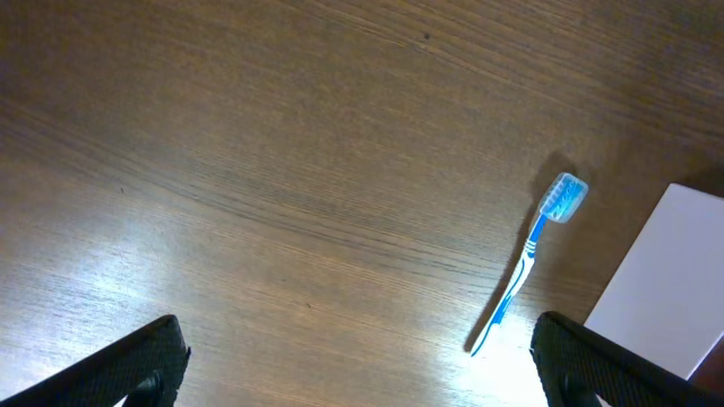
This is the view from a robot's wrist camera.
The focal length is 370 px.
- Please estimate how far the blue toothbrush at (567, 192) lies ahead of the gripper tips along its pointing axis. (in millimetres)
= 182
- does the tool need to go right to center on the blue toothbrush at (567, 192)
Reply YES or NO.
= YES
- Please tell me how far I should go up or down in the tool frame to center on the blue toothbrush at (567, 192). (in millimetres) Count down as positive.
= 42
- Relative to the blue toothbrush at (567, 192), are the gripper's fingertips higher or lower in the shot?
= lower
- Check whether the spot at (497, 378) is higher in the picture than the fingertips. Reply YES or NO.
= NO
